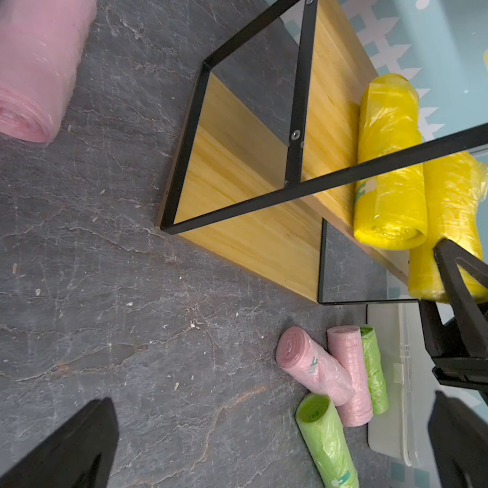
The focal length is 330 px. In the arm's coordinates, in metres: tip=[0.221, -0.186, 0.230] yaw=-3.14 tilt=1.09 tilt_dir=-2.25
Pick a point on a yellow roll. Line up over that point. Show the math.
Yellow roll: at (388, 197)
Where the gripper would land: (27, 374)
Gap right in the picture ≈ 0.142 m
Gap up in the picture ≈ 0.114 m
Picture right, in the arm's axes = (cos(yaw), sin(yaw)) = (cos(-3.14), sin(-3.14)) = (-1.000, -0.002)
Picture up, in the arm's axes = (-sin(yaw), cos(yaw)) = (0.002, -1.000)
Move = gap right × picture right + gap up × picture up = 0.142 × (-1.000, -0.002) + 0.114 × (0.002, -1.000) = (-0.142, -0.114) m
Goal = tip + move = (0.221, -0.186) + (-0.142, -0.114) = (0.079, -0.300) m
Length of the move = √((-0.142)² + (-0.114)²) = 0.182 m
Lined up before moving (within 0.02 m)? 0.182 ≥ 0.02, so no
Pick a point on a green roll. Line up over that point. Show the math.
Green roll: at (317, 416)
Where the gripper would land: (27, 374)
Gap right in the picture ≈ 0.327 m
Gap up in the picture ≈ -0.068 m
Picture right, in the arm's axes = (cos(yaw), sin(yaw)) = (cos(-3.14), sin(-3.14)) = (-1.000, -0.002)
Picture up, in the arm's axes = (-sin(yaw), cos(yaw)) = (0.002, -1.000)
Move = gap right × picture right + gap up × picture up = 0.327 × (-1.000, -0.002) + (-0.068) × (0.002, -1.000) = (-0.327, 0.067) m
Goal = tip + move = (0.221, -0.186) + (-0.327, 0.067) = (-0.106, -0.119) m
Length of the move = √((-0.327)² + 0.067²) = 0.334 m
Lined up before moving (within 0.02 m)? 0.334 ≥ 0.02, so no
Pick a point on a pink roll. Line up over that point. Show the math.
Pink roll: at (25, 58)
Where the gripper would land: (27, 374)
Gap right in the picture ≈ -0.049 m
Gap up in the picture ≈ 0.190 m
Picture right, in the arm's axes = (cos(yaw), sin(yaw)) = (cos(-3.14), sin(-3.14)) = (-1.000, -0.002)
Picture up, in the arm's axes = (-sin(yaw), cos(yaw)) = (0.002, -1.000)
Move = gap right × picture right + gap up × picture up = -0.049 × (-1.000, -0.002) + 0.190 × (0.002, -1.000) = (0.049, -0.190) m
Goal = tip + move = (0.221, -0.186) + (0.049, -0.190) = (0.270, -0.376) m
Length of the move = √(0.049² + (-0.190)²) = 0.196 m
Lined up before moving (within 0.02 m)? 0.196 ≥ 0.02, so no
